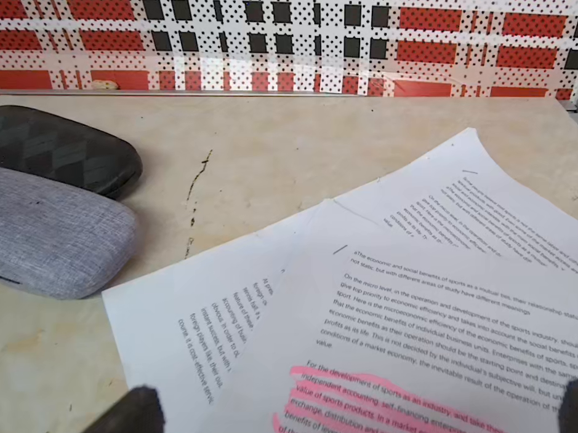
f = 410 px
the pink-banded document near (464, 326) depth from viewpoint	23.5 cm
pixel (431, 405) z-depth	20.7 cm
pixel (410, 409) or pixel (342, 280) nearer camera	pixel (410, 409)
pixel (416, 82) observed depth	47.5 cm
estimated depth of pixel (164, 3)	47.0 cm
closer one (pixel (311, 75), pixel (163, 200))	pixel (163, 200)
